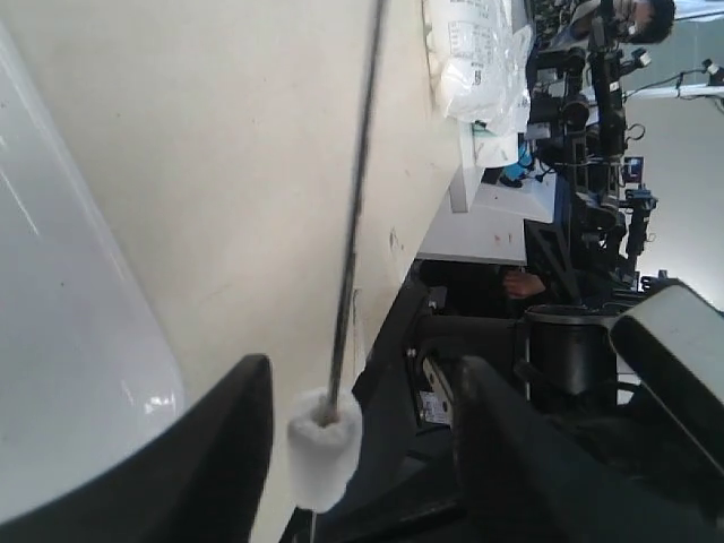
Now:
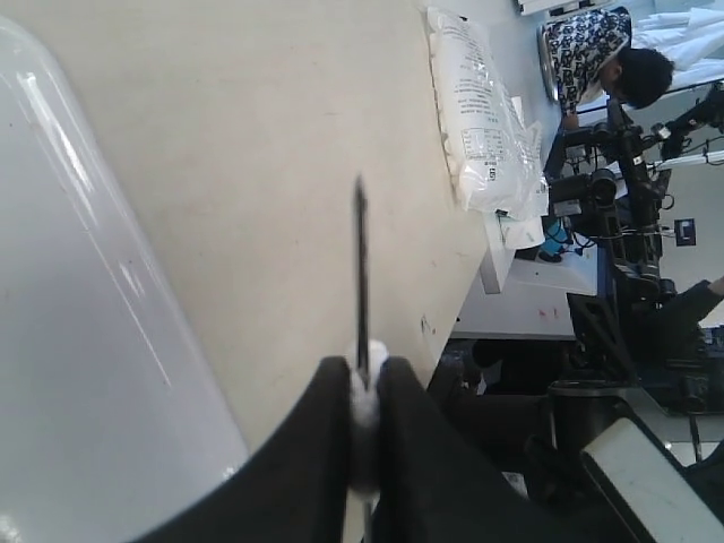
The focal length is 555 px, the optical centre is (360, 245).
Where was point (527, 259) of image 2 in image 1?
[488, 182]
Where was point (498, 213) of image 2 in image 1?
[475, 124]
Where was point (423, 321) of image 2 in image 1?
[392, 235]
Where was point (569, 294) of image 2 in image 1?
[526, 220]
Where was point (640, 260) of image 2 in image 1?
[602, 190]
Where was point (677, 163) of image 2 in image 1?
[648, 93]
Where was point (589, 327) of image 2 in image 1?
[542, 254]
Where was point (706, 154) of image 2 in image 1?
[679, 87]
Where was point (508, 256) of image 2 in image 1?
[478, 174]
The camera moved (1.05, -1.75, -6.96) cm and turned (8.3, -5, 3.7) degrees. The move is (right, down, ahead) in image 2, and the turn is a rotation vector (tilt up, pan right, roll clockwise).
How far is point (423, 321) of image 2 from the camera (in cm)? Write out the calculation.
Same point in image 1: (392, 235)
Lens distortion: small
With the camera's turn undone = (392, 235) rotated by (-8.3, 5, -3.7) degrees = (443, 312)
Disparity in x = 443 - 423 = 20 px
Pixels from centre = 443 - 360 = 83 px
Depth = (focal length * move right - pixels from centre * move ahead) / disparity = (555 * 1.05 - 83 * (-6.96)) / 20 = (582.75 - (-577.68)) / 20 = 1160.43 / 20 = 58.0 cm
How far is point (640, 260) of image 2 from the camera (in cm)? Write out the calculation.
Same point in image 1: (602, 190)
Lens distortion: small
With the camera's turn undone = (602, 190) rotated by (-8.3, 5, -3.7) degrees = (659, 252)
Disparity in x = 659 - 640 = 19 px
Pixels from centre = 659 - 360 = 299 px
Depth = (focal length * move right - pixels from centre * move ahead) / disparity = (555 * 1.05 - 299 * (-6.96)) / 19 = (582.75 - (-2081.04)) / 19 = 2663.79 / 19 = 140.2 cm
